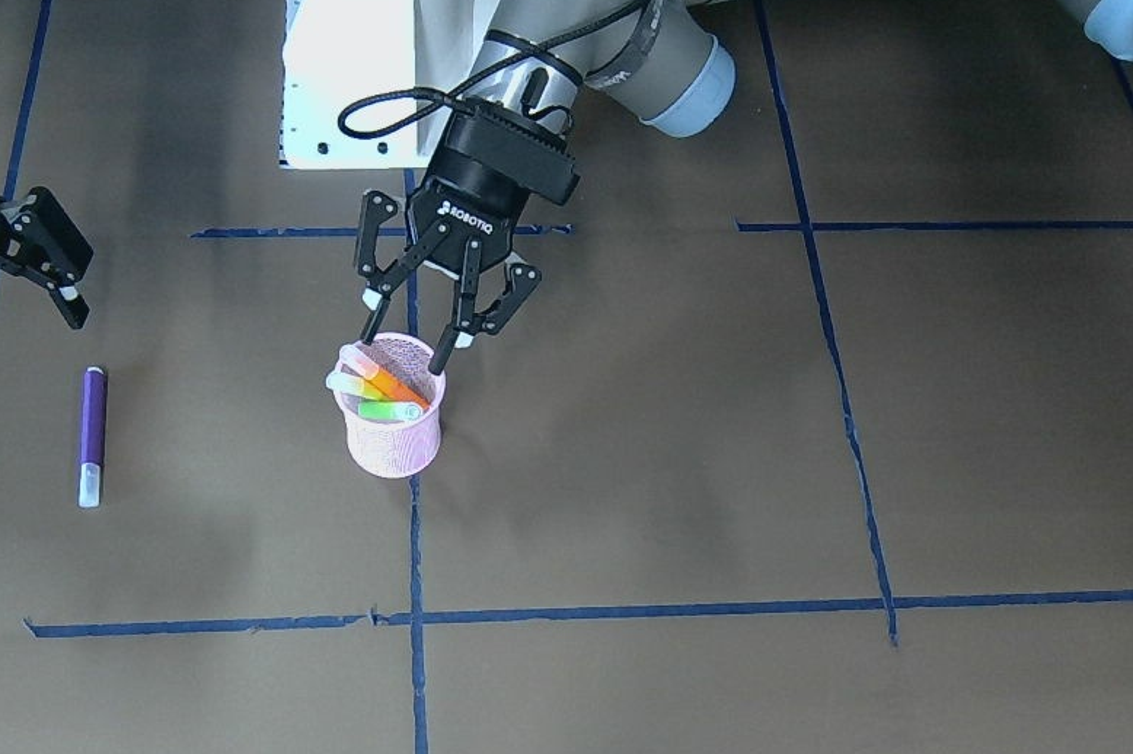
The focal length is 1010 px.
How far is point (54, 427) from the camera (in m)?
0.891
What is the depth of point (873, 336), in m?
0.972
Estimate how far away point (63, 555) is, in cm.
84.5
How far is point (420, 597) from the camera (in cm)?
84.2
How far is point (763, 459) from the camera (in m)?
0.912
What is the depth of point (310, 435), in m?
0.899
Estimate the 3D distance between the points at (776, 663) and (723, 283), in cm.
38.1
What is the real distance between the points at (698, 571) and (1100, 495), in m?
0.384
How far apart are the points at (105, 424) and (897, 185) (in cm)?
83.0
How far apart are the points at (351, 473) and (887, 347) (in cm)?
52.6
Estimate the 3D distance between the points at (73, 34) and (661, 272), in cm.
68.0
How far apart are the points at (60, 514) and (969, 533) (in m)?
0.790
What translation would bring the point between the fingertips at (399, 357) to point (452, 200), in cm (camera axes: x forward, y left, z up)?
-3.6, -4.0, 10.6
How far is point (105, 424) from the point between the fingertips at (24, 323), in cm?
16.7
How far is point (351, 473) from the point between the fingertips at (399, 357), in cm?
17.0
